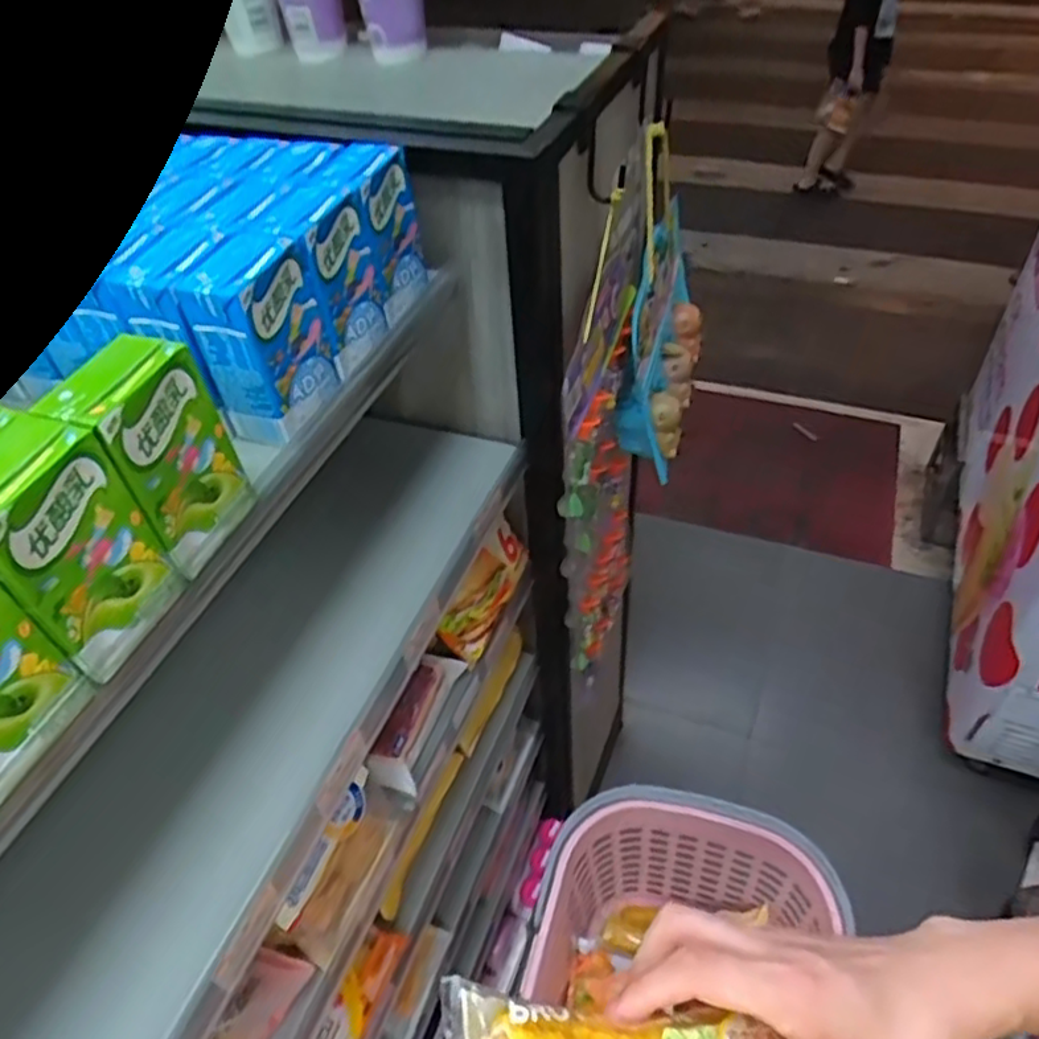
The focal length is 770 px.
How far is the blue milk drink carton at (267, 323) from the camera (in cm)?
45.4
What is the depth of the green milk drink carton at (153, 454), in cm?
39.0
